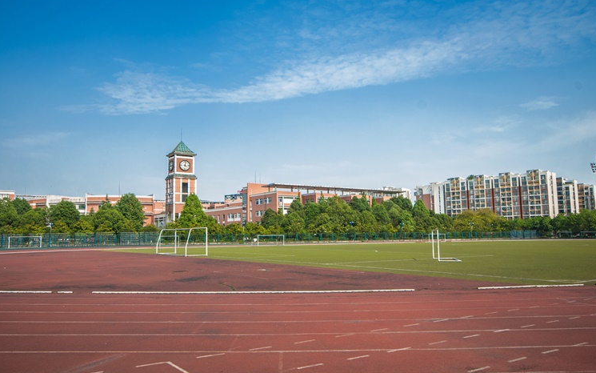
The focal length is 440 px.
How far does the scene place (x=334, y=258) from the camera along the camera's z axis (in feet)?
95.9

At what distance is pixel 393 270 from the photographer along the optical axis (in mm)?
20072

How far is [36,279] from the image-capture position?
55.5 ft

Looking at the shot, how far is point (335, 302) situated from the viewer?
36.4ft

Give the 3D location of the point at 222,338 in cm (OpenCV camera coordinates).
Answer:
(-127, 258, 746)

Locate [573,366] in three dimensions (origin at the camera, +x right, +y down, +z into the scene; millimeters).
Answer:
(3668, 2397, 5954)

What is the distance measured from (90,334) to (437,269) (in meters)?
15.9

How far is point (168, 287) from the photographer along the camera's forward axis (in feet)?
47.1

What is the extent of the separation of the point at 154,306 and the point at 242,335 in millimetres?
3916

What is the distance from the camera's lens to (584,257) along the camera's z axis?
89.6 feet

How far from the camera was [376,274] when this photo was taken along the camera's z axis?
721 inches

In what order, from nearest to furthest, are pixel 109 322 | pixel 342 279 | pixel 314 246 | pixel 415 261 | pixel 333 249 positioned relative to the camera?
1. pixel 109 322
2. pixel 342 279
3. pixel 415 261
4. pixel 333 249
5. pixel 314 246

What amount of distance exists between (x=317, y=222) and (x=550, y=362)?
71.8m

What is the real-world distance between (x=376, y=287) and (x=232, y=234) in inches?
2136

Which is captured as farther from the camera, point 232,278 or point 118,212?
point 118,212

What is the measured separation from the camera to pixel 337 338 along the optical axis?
7420 millimetres

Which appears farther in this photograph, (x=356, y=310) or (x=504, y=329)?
(x=356, y=310)

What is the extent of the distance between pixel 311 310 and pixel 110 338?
4.30 metres

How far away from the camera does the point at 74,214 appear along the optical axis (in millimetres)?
78244

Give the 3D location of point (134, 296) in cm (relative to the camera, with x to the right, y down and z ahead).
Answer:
(-464, 312, 1242)

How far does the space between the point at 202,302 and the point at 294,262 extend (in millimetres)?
14638

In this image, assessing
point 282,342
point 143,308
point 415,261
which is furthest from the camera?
point 415,261

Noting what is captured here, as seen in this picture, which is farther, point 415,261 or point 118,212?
point 118,212
